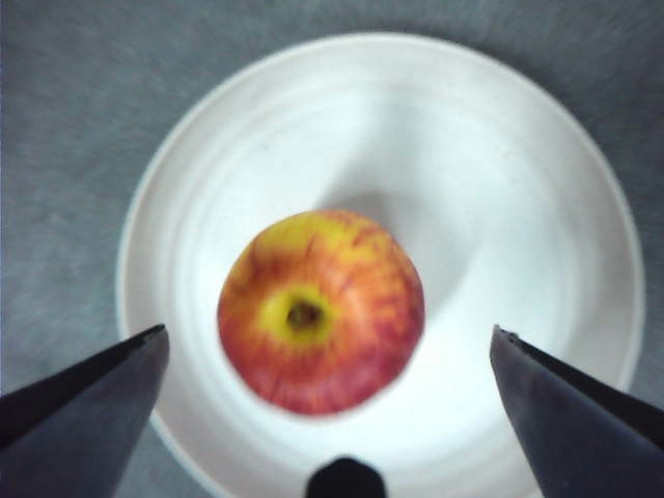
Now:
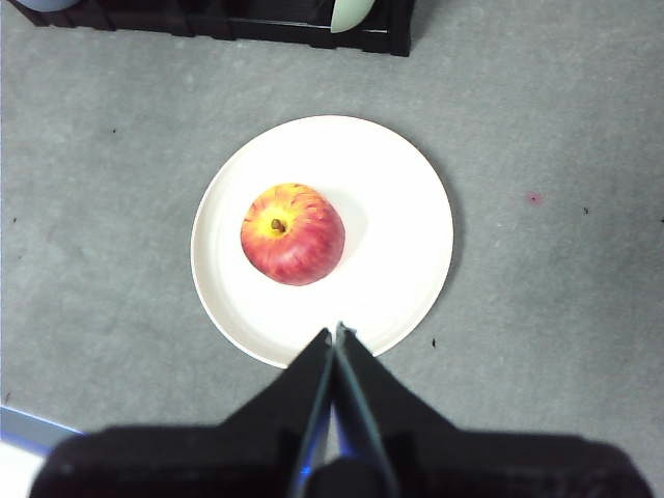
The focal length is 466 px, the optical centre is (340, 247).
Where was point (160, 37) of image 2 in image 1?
out of view
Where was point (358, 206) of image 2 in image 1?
[440, 232]
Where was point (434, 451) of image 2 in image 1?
on the gripper
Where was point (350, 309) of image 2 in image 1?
[396, 418]
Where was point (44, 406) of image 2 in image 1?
out of view
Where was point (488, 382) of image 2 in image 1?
out of view
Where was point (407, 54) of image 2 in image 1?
out of view
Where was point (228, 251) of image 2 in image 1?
[194, 277]
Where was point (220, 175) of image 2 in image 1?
[188, 131]
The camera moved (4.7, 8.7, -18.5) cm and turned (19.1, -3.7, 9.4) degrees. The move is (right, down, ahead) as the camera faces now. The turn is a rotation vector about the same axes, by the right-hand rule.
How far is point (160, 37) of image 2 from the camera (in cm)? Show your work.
In image 1: out of view, so can't triangulate
Depth ≈ 46.9 cm
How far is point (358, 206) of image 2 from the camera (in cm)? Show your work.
In image 1: (440, 232)
Lens distortion: small
With the camera's turn undone = (440, 232) rotated by (-19.1, 3.7, -9.4) degrees = (486, 372)
Parallax in y = 372 − 206 = 166 px
Pixels from centre = 372 − 247 = 125 px
Depth = (focal length × move down − pixels from centre × move ahead) / parallax = (466 × 8.7 − 125 × (-18.5)) / 166 = (4054.2 − (-2312.5)) / 166 = 6366.7 / 166 = 38.4 cm
